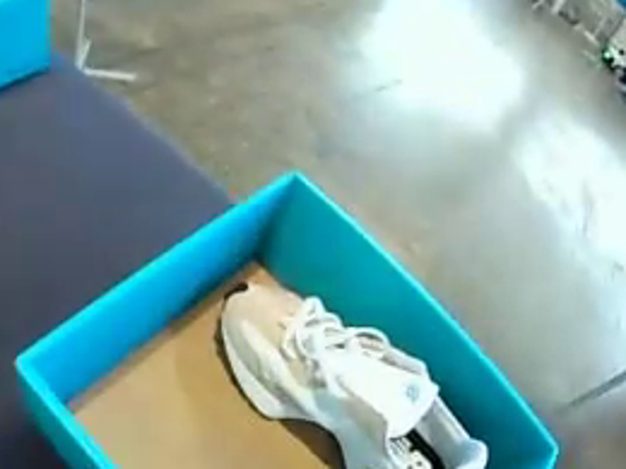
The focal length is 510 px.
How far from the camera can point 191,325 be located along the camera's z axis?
1.584 ft

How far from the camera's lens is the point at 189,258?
1.270 feet

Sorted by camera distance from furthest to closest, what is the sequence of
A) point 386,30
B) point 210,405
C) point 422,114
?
point 386,30
point 422,114
point 210,405

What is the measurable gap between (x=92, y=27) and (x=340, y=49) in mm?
1309

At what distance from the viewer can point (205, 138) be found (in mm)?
1826

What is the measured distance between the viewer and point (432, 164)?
91.93 inches

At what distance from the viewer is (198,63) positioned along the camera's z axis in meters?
2.11

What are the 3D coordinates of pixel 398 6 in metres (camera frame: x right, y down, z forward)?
(0.725, -1.683, 3.497)

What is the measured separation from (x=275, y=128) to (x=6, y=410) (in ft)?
5.78

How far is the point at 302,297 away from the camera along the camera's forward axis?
545 millimetres

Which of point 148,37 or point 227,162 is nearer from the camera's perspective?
point 227,162

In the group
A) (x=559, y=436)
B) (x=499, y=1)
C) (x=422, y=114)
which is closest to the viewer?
(x=559, y=436)

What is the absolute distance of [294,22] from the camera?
268.9 centimetres

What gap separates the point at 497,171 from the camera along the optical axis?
2591 mm

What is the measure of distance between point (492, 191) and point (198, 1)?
5.860 ft

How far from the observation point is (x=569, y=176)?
9.927 feet

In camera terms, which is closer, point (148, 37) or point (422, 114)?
point (148, 37)

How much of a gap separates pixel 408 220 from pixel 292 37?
1212 millimetres

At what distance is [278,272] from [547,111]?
11.950ft

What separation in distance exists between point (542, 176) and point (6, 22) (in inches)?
114.61

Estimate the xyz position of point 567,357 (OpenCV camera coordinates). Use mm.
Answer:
(1163, 483, 2015)

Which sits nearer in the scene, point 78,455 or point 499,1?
point 78,455

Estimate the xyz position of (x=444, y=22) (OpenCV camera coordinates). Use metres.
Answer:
(1.115, -1.646, 3.680)
